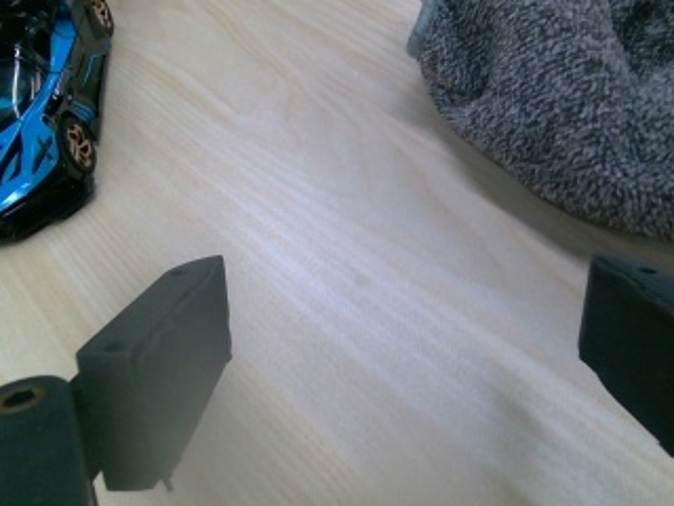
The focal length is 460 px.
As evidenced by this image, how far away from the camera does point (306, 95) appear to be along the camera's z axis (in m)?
0.20

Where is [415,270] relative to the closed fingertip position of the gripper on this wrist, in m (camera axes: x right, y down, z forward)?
(0.011, 0.000, 0.042)

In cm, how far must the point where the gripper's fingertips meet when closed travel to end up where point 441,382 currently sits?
4.3

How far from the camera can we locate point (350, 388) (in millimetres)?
137

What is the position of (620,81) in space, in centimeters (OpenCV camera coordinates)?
(8.2, -5.0, 12.7)

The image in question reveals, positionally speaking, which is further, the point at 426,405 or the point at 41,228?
the point at 41,228

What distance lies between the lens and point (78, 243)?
17.6cm

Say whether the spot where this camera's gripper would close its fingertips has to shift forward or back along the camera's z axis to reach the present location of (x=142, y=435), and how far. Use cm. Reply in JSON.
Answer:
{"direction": "back", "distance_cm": 4.6}

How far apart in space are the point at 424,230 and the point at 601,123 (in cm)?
6.4

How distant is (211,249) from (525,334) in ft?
0.36

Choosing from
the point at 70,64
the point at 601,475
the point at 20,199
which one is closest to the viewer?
the point at 601,475

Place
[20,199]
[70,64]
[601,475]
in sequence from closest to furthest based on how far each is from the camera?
[601,475] < [20,199] < [70,64]

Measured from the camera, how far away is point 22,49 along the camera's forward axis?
0.612 feet

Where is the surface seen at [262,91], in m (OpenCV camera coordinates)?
(-0.033, -0.071, 0.204)

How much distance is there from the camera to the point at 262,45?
21.9 centimetres

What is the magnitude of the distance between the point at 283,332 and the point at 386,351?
0.03 m

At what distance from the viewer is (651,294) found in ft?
0.24

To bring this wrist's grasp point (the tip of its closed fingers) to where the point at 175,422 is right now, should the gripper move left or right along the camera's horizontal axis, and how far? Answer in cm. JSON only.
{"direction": "left", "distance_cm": 4.1}

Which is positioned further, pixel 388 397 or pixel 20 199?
pixel 20 199

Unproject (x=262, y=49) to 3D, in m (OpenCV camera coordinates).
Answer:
(-0.035, -0.096, 0.218)

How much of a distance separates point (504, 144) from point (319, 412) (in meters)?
0.10

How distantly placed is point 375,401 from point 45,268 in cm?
12.9

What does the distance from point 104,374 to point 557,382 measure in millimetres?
120

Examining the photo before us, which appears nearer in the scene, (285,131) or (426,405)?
(426,405)

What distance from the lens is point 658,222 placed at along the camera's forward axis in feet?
0.41

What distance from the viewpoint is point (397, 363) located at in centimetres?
13.9

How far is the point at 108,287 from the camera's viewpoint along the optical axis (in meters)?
0.17
